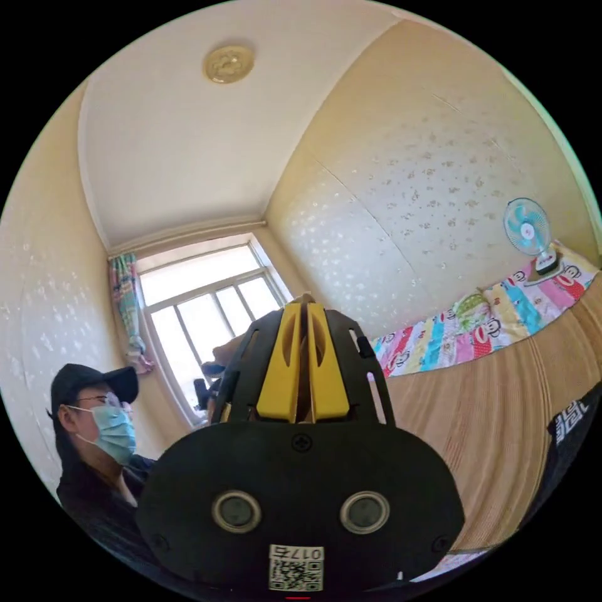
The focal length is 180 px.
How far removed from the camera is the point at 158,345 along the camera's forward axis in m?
1.345

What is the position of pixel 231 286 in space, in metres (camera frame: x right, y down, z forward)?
(-0.882, -0.258, 2.104)

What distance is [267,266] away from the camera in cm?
241.2

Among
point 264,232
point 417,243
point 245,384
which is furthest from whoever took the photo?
point 264,232

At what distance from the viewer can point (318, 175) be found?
167.0 cm

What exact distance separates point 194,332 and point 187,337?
3.75 inches

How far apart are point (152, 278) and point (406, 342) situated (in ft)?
8.811

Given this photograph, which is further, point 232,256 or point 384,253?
point 232,256

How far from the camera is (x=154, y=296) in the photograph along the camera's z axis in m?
1.535

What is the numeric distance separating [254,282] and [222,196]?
3.912ft

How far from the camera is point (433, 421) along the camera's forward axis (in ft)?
1.616

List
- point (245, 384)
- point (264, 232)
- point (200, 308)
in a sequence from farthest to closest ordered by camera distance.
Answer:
point (264, 232) → point (200, 308) → point (245, 384)

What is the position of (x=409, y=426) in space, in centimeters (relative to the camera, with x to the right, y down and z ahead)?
(45.2, 50.3, 55.5)

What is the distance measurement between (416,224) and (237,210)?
7.068ft

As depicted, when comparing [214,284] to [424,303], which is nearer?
[424,303]

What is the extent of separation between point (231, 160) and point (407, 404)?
2.539m

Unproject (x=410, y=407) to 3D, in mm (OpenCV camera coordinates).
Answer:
(513, 476, 655)

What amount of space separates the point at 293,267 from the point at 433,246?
176.9 centimetres

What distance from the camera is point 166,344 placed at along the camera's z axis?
141.4 cm

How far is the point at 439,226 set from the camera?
1.072m

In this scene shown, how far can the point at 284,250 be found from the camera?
2491mm

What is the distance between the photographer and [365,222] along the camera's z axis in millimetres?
1544

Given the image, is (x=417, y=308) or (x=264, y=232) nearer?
(x=417, y=308)
